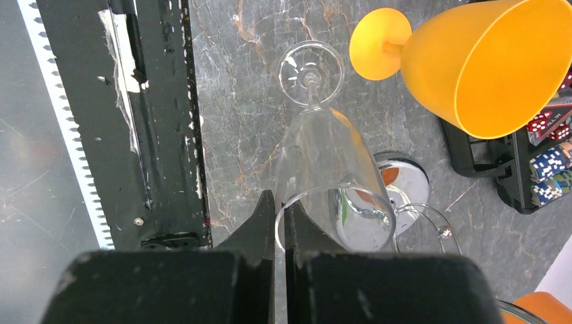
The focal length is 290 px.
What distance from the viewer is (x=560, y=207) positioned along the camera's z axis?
53.5 cm

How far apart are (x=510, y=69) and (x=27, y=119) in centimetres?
41.4

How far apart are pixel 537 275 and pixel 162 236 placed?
0.773 metres

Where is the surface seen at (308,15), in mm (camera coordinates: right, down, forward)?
(24, -147, 290)

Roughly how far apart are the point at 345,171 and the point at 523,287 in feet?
2.529

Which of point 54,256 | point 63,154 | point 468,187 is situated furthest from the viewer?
point 468,187

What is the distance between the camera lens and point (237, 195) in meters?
0.370

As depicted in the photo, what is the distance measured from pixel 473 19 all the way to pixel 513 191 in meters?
0.352

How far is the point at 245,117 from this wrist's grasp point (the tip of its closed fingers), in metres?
0.192

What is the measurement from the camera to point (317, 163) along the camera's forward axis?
0.136 meters

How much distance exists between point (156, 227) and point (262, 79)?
0.224 metres

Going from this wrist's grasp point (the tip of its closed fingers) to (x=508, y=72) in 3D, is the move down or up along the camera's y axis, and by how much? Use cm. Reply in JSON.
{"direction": "up", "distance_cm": 8.2}

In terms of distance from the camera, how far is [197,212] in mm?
368

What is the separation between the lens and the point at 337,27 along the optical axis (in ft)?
0.988

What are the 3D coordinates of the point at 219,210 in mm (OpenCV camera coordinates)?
(-83, 61, 374)

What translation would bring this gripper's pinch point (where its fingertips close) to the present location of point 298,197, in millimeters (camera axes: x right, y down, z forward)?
(7, -2, -25)

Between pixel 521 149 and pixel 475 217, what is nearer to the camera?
pixel 521 149

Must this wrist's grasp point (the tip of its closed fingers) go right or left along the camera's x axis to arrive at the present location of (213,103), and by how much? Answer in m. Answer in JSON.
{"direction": "left", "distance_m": 0.074}

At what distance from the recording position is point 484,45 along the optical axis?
0.217 metres

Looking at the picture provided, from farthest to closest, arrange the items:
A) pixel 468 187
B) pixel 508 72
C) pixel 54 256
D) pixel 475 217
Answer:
pixel 475 217, pixel 468 187, pixel 54 256, pixel 508 72

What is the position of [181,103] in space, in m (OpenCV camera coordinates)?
(-0.107, -0.062, 0.302)

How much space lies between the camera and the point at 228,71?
298 mm

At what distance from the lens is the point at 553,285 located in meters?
0.648

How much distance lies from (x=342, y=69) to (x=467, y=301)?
1.045 feet

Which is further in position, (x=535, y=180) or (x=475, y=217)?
(x=475, y=217)

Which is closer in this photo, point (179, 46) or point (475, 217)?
point (179, 46)

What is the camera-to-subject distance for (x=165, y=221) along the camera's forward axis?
1.186ft
